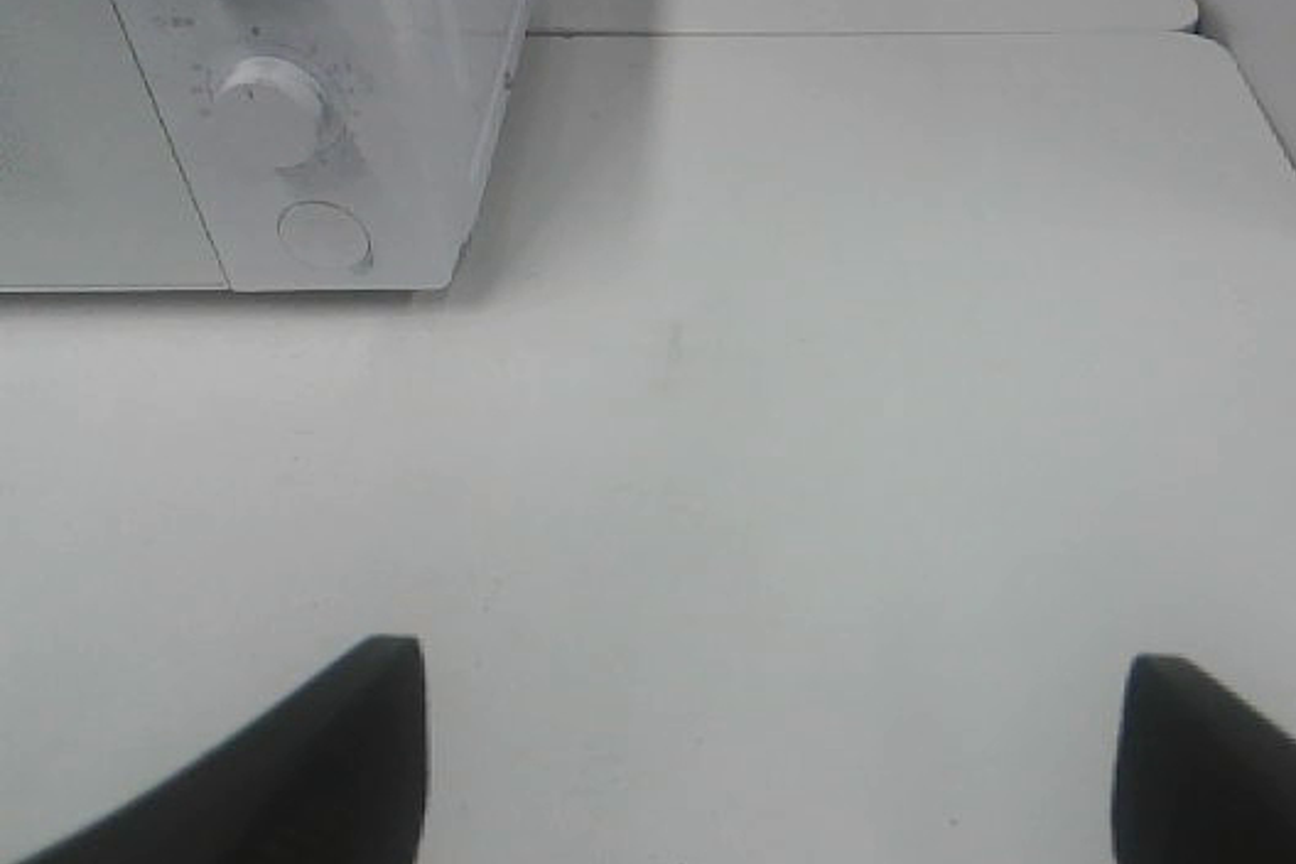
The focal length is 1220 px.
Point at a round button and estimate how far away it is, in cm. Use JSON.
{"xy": [271, 106], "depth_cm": 41.3}
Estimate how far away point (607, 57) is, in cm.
62.9
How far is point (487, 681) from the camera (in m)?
0.38
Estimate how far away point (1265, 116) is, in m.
0.60
